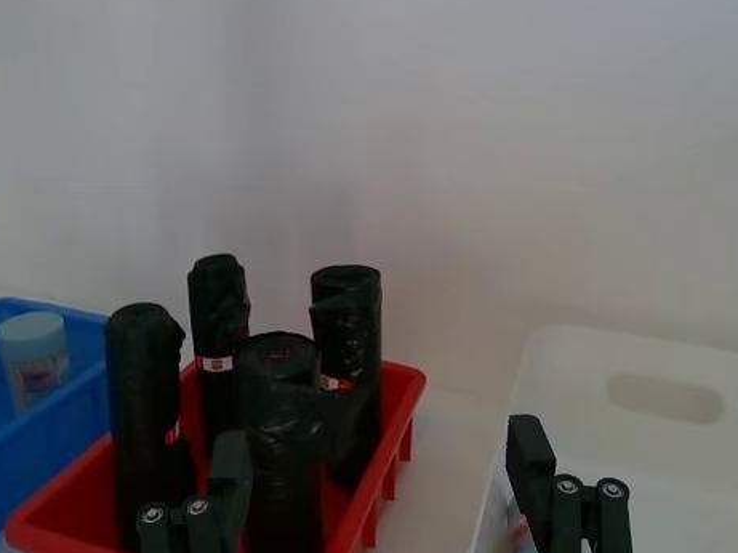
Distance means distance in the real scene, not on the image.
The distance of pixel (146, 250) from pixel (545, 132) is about 42cm.
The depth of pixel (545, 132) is 48cm.
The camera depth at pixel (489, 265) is 54cm.
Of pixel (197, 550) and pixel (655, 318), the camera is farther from pixel (655, 318).
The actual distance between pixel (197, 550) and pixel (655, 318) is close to 45cm.
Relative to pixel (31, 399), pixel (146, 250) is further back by 16cm.
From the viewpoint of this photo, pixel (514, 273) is 53cm away.
